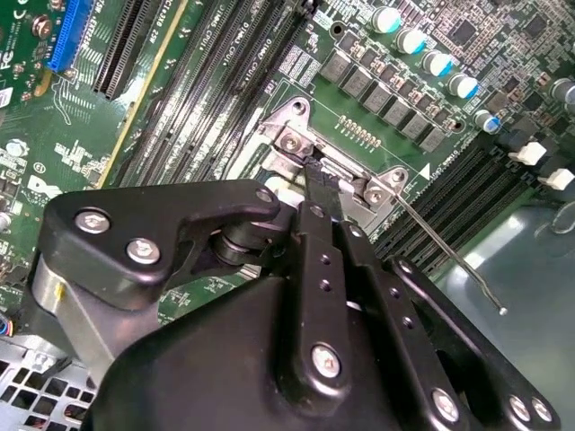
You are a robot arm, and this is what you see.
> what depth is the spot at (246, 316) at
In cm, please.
Around 7.3 cm
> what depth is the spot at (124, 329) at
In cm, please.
Around 6.6 cm
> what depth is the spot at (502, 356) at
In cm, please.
Around 9.4 cm
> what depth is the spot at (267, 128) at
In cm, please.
Around 15.0 cm
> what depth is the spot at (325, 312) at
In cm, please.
Around 7.3 cm
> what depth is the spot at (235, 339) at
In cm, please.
Around 6.7 cm
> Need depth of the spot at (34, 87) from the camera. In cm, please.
Around 12.8 cm
